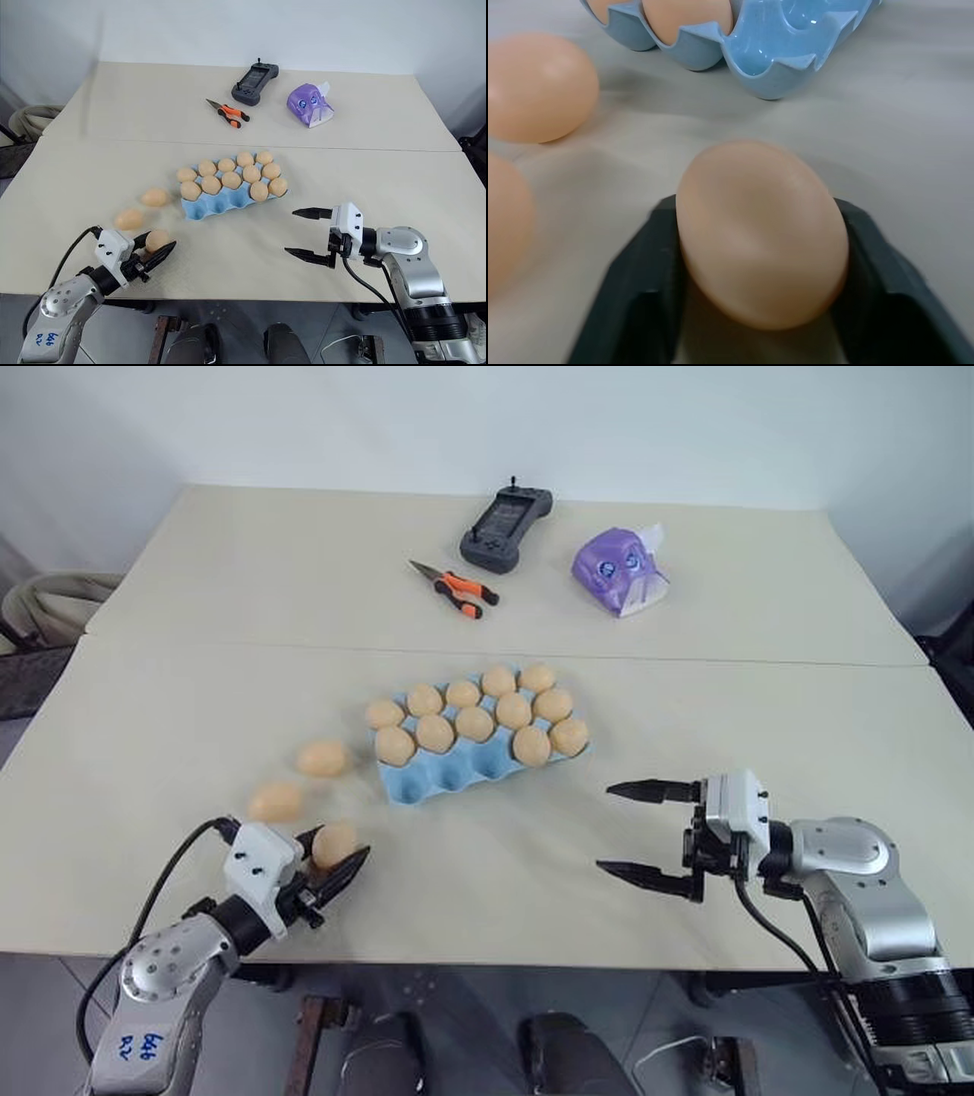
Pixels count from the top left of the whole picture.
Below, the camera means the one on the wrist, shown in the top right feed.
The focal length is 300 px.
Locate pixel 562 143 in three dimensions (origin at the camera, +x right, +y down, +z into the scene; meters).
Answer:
(-0.071, -0.017, 0.126)

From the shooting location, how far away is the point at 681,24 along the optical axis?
138 mm

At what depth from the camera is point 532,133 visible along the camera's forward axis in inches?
4.46

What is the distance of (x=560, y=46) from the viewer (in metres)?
0.111

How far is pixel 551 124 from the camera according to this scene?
0.114 meters

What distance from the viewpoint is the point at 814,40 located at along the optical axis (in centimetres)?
14.1

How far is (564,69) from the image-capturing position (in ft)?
0.357

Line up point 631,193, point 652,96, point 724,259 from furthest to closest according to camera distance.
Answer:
point 652,96
point 631,193
point 724,259

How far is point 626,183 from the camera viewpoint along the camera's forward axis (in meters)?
0.109

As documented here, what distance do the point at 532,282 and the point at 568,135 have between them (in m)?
0.071

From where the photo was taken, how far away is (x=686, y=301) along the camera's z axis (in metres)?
0.073

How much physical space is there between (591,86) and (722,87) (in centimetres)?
6.2

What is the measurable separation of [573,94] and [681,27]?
0.055 meters

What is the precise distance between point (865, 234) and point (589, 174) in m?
0.098

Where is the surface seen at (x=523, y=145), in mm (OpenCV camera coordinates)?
(-89, -16, 127)

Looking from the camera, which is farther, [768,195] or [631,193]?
[631,193]

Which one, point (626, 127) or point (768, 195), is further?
point (626, 127)
